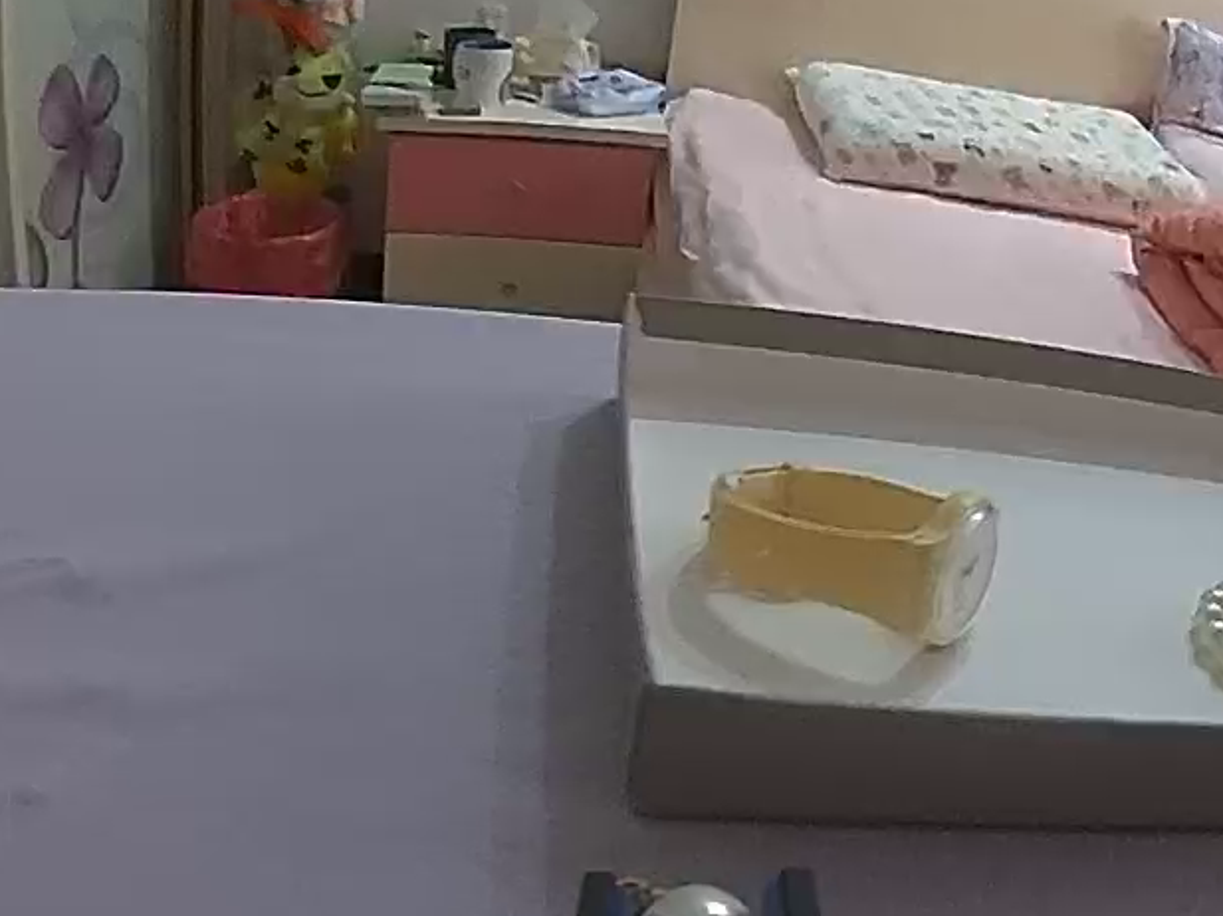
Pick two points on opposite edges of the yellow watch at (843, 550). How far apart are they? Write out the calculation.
Actual span ≈ 7.3 cm
Opposite edges: (709, 527), (992, 576)
Span in pixels = √((992 − 709)² + (576 − 527)²) = 287 px
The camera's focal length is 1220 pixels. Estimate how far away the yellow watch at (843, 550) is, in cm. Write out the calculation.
Distance from the camera = focal length × actual span ÷ span in pixels = 1220 × 7.3 ÷ 287 = 31.0 cm
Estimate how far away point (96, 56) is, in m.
1.50
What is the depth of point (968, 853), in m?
0.26
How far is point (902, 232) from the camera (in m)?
1.59
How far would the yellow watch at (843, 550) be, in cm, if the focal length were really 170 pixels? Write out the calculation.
Distance from the camera = focal length × actual span ÷ span in pixels = 170 × 7.3 ÷ 287 = 4.3 cm
